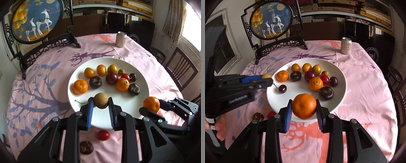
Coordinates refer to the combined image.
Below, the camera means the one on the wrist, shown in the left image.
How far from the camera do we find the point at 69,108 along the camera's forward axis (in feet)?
0.67

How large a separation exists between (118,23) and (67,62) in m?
2.58

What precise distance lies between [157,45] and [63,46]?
1618 mm

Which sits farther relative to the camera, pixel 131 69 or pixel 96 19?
pixel 96 19

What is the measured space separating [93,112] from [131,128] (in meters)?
0.15

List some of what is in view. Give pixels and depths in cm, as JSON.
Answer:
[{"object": "longan", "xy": [101, 102], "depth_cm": 11.0}, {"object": "red cherry", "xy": [103, 135], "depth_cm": 14.5}]

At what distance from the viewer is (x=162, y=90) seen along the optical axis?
0.24 meters

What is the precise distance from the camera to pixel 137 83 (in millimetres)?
253

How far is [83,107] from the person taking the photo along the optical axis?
9.6 cm

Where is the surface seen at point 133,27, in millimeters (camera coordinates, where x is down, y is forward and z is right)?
(-1459, 1654, 941)

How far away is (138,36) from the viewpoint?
1070 mm

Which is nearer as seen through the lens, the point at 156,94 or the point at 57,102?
the point at 57,102

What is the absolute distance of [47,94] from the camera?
226mm

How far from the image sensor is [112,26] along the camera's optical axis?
83.26 inches

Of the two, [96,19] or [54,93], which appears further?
[96,19]

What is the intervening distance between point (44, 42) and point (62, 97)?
1.085 ft

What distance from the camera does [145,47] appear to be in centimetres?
123.7

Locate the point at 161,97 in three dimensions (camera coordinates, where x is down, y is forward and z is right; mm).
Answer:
(72, 225, 237)
